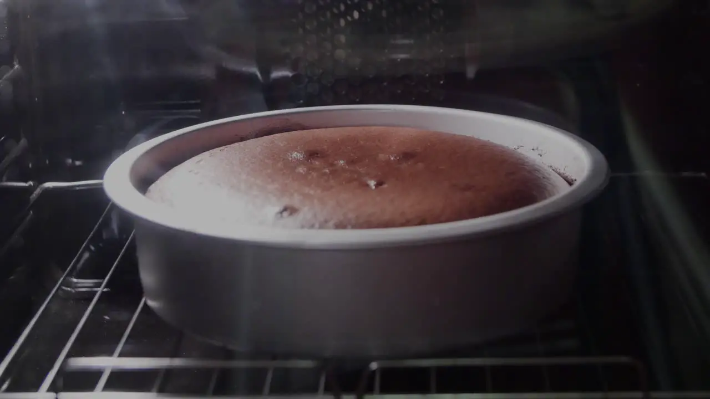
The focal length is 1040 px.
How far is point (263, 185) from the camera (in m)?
0.526
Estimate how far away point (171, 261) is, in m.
0.476
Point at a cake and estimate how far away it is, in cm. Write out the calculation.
Position in the image: (355, 180)
Endpoints: (148, 189), (560, 177)
Apparent span = √((560 − 148)² + (189 − 177)²) = 412 px
Real span ≈ 21.2 cm
Depth = focal length × real span / apparent span = 1040 × 21.2 / 412 = 53.5 cm
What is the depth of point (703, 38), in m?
0.625
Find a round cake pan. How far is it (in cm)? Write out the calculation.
Position in the image: (356, 261)
Endpoints: (140, 257), (577, 244)
Apparent span = √((577 − 140)² + (257 − 244)²) = 437 px
Real span ≈ 19.5 cm
Depth = focal length × real span / apparent span = 1040 × 19.5 / 437 = 46.4 cm
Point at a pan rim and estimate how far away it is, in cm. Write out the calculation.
Position in the image: (359, 236)
Endpoints: (114, 201), (608, 179)
Apparent span = √((608 − 114)² + (201 − 179)²) = 494 px
Real span ≈ 21.8 cm
Depth = focal length × real span / apparent span = 1040 × 21.8 / 494 = 45.9 cm
